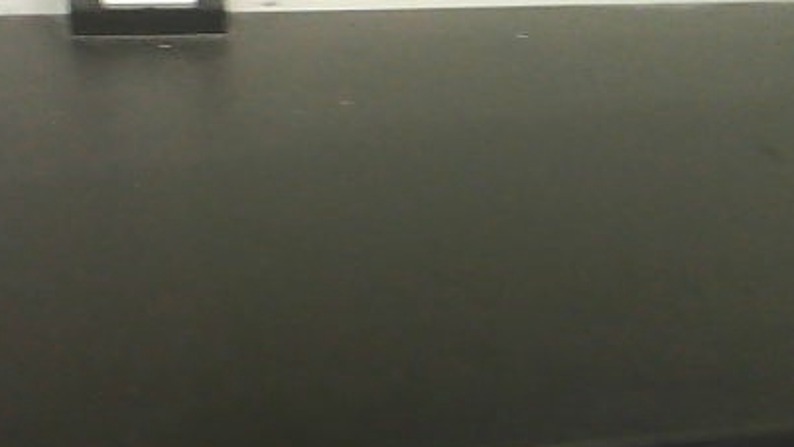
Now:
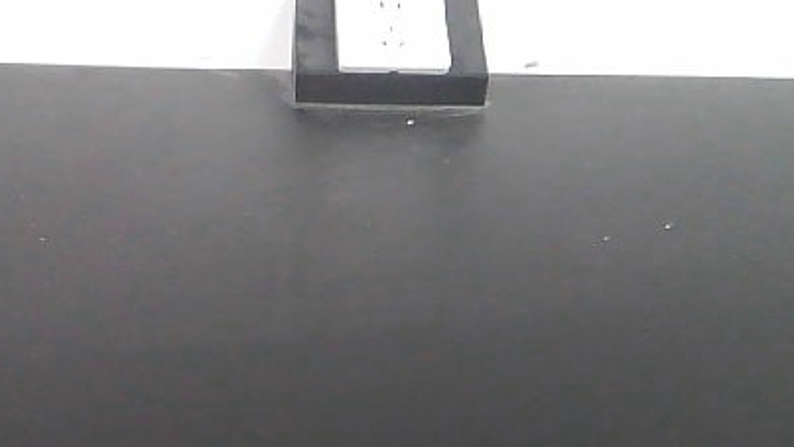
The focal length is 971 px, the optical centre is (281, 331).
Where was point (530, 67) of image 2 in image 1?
[267, 6]
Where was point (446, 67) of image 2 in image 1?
[193, 2]
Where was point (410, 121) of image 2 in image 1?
[169, 46]
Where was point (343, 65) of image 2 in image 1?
[108, 3]
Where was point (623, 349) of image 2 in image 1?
[300, 171]
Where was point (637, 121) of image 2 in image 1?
[345, 38]
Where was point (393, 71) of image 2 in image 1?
[150, 7]
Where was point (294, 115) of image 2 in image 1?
[73, 45]
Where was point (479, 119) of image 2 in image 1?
[224, 43]
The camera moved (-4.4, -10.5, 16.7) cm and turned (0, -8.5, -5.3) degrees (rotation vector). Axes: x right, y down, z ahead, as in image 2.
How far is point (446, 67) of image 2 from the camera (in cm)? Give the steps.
Match in image 1: (193, 2)
Lens distortion: small
Corrected for the turn = (193, 2) rotated by (0, 8.5, 5.3) degrees = (368, 2)
Parallax in x = 368 − 446 = -78 px
Pixels from centre = 368 − 281 = 87 px
Depth = (focal length × move right − pixels from centre × move ahead) ÷ parallax = (971 × (-4.4) − 87 × 16.7) ÷ (-78) = (-4272.4 − 1452.9) ÷ (-78) = -5725.3 ÷ (-78) = 73.4 cm
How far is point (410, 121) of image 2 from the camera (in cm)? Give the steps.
Match in image 1: (169, 46)
Lens distortion: small
Corrected for the turn = (169, 46) rotated by (0, 8.5, 5.3) degrees = (340, 45)
Parallax in y = 45 − 121 = -76 px
Pixels from centre = 45 − 331 = -286 px
Depth = (focal length × move down − pixels from centre × move ahead) ÷ parallax = (971 × (-10.5) − (-286) × 16.7) ÷ (-76) = (-10195.5 − (-4776.2)) ÷ (-76) = -5419.3 ÷ (-76) = 71.3 cm
